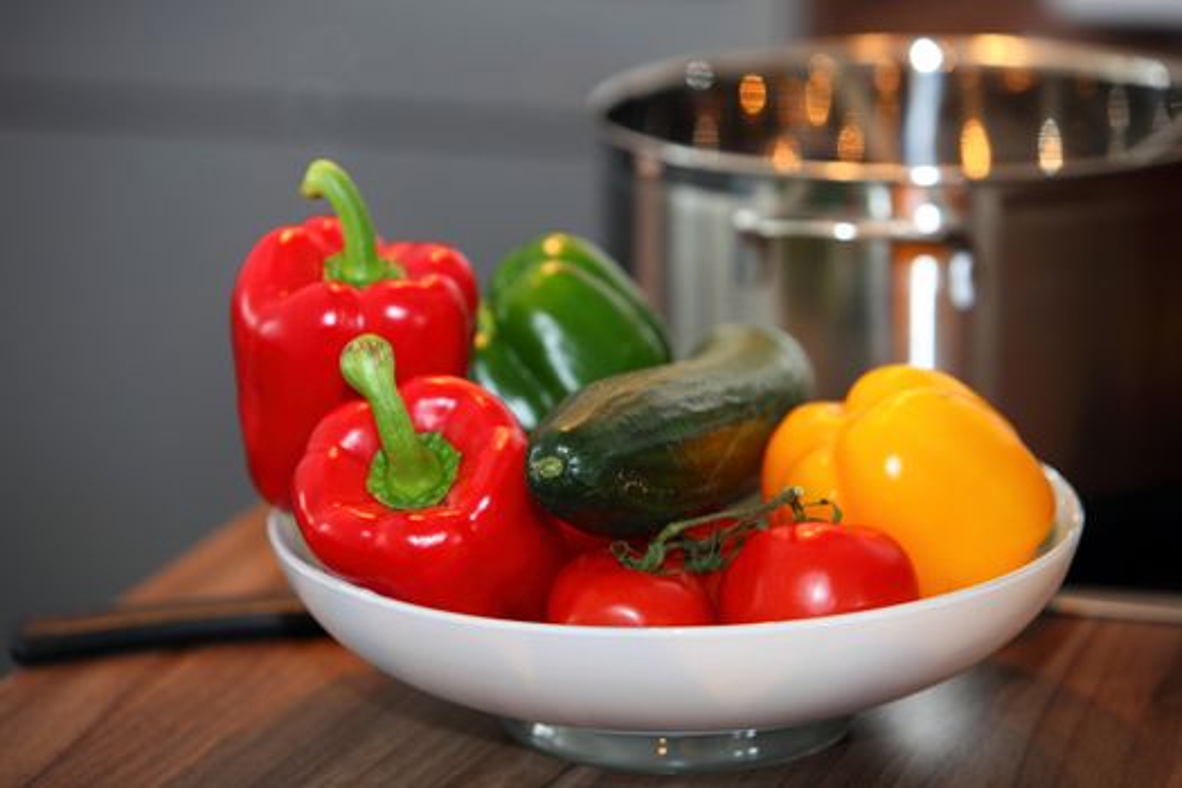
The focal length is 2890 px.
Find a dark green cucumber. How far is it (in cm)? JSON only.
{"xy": [667, 435], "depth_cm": 103.8}
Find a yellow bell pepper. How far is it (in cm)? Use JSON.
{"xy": [919, 473], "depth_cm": 103.4}
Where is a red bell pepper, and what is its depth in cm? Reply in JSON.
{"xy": [327, 314], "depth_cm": 111.6}
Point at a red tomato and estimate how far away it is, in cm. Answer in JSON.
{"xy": [813, 572], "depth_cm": 98.7}
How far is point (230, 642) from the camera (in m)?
1.17
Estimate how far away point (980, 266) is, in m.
1.40
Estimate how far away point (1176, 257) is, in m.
1.42
